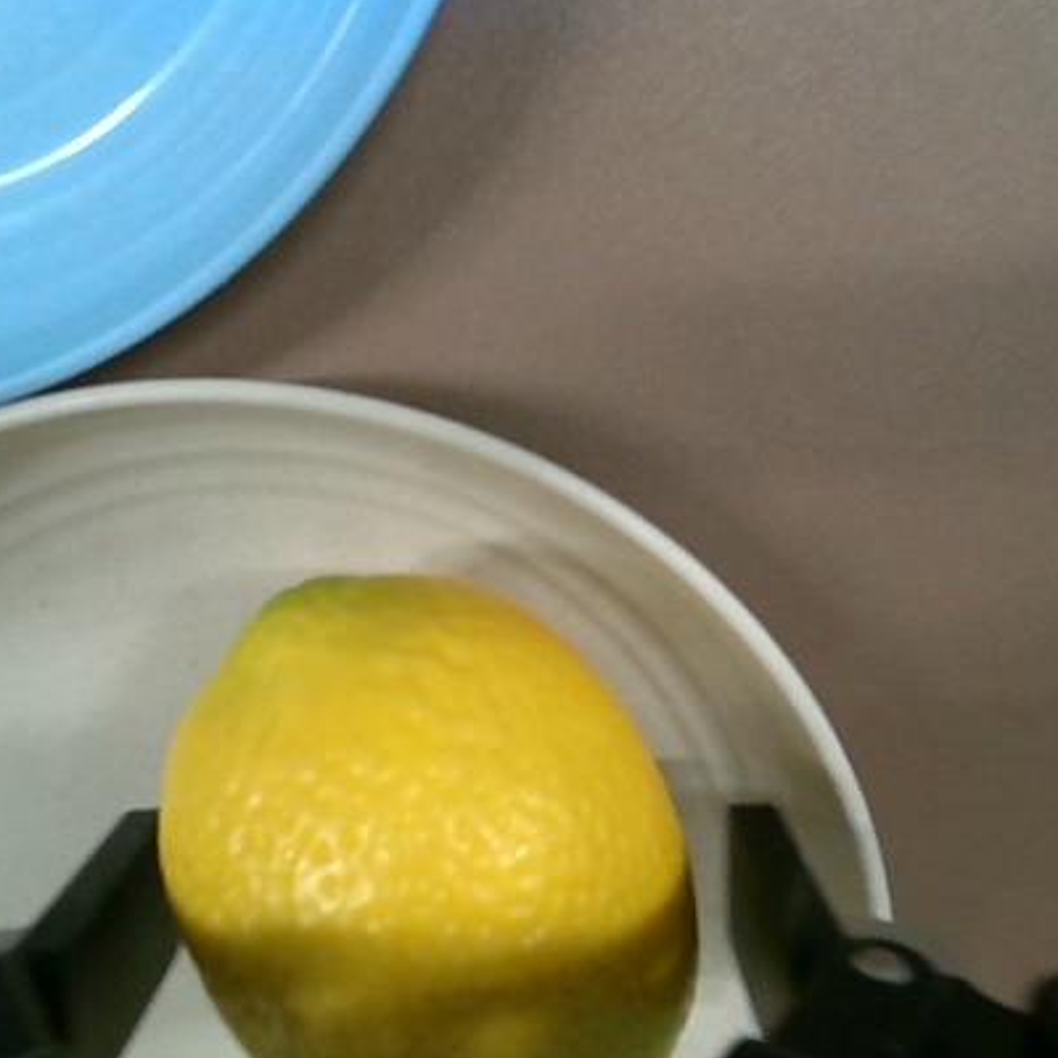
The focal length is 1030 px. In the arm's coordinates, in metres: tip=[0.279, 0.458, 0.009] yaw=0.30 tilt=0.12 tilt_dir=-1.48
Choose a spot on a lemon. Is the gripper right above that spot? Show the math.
Lemon: at (429, 882)
Where the gripper would land: (455, 823)
Gap right in the picture ~ 0.002 m
Gap up in the picture ~ 0.026 m, after correcting for the viewing angle (in raw pixels, the point is below the landing spot)
Picture right, in the arm's axes = (cos(yaw), sin(yaw)) = (cos(0.30), sin(0.30)) = (0.955, 0.296)
Picture up, in the arm's axes = (-sin(yaw), cos(yaw)) = (-0.296, 0.955)
Move = gap right * picture right + gap up * picture up = 0.002 * (0.955, 0.296) + 0.026 * (-0.296, 0.955) = (-0.006, 0.025) m
Goal = tip + move = (0.279, 0.458) + (-0.006, 0.025) = (0.273, 0.483) m
Distance to move = sqrt((-0.006)**2 + 0.025**2) = 0.026 m
Lined up (within 0.02 m)? 0.026 >= 0.02, so no
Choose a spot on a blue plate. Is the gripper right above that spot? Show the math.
Blue plate: at (14, 80)
Where the gripper would land: (455, 823)
Gap right in the picture ~ -0.058 m
Gap up in the picture ~ 0.115 m
Picture right, in the arm's axes = (cos(yaw), sin(yaw)) = (cos(0.30), sin(0.30)) = (0.955, 0.296)
Picture up, in the arm's axes = (-sin(yaw), cos(yaw)) = (-0.296, 0.955)
Move = gap right * picture right + gap up * picture up = -0.058 * (0.955, 0.296) + 0.115 * (-0.296, 0.955) = (-0.089, 0.093) m
Goal = tip + move = (0.279, 0.458) + (-0.089, 0.093) = (0.190, 0.551) m
Distance to move = sqrt((-0.089)**2 + 0.093**2) = 0.129 m
Lined up (within 0.02 m)? 0.129 >= 0.02, so no
